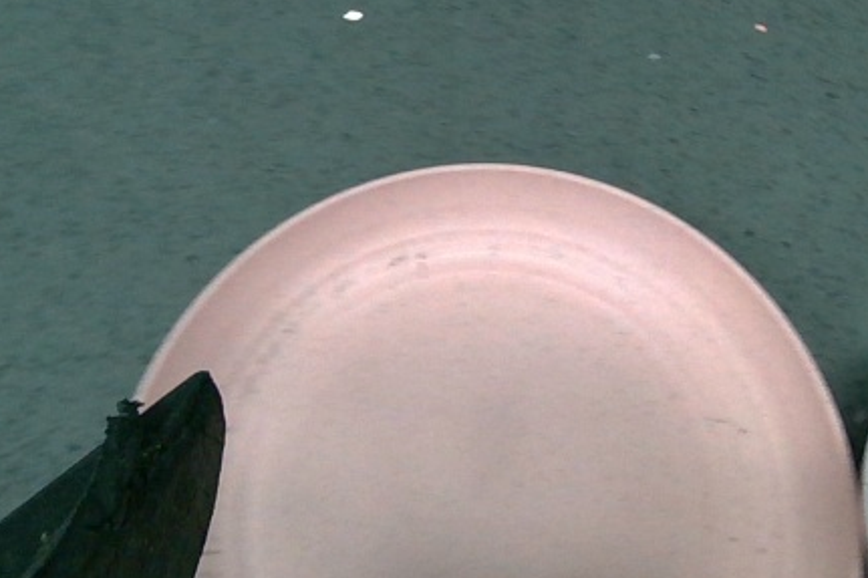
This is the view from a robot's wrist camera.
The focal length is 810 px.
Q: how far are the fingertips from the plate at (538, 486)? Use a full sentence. The straight-line distance between the gripper tips and the plate at (538, 486) is 17.4 centimetres.
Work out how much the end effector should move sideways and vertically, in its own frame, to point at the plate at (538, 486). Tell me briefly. Move 1.1 centimetres to the right and 13.2 centimetres down.
